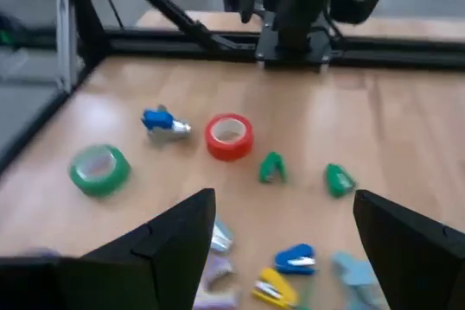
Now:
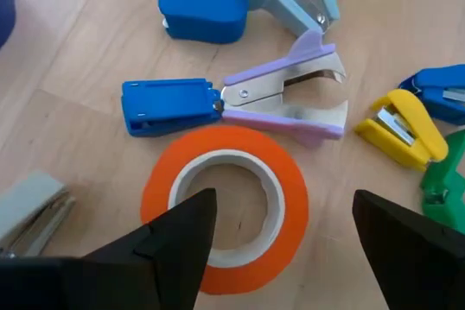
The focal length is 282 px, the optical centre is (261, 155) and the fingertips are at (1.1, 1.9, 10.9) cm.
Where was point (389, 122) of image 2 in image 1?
[265, 288]
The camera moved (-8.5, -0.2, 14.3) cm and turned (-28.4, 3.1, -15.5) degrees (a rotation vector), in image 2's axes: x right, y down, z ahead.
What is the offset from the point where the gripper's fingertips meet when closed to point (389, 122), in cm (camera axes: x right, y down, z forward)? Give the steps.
Match in image 1: (265, 288)
Lens distortion: small
With the camera's turn undone = (265, 288) rotated by (28.4, -3.1, 15.5) degrees = (236, 136)
Shift in x = 236 − 389 = -153 px
Pixels from centre = 236 − 261 = -25 px
Depth = (focal length × move right − pixels from centre × move ahead) ÷ shift = (282 × (-8.5) − (-25) × 14.3) ÷ (-153) = (-2397 − (-357.5)) ÷ (-153) = -2039.5 ÷ (-153) = 13.3 cm
Right of the camera = (x − centre x) × depth ÷ focal length = (389 − 261) × 13.3 ÷ 282 = 6.0 cm
Down from the camera = (y − centre y) × depth ÷ focal length = (122 − 155) × 13.3 ÷ 282 = -1.6 cm
From the fingertips = (right, down, depth) − fingertips = (6.0, -1.6, 13.3) − (1.1, 1.9, 10.9) = (4.9, -3.5, 2.4) cm
Between the fingers? no
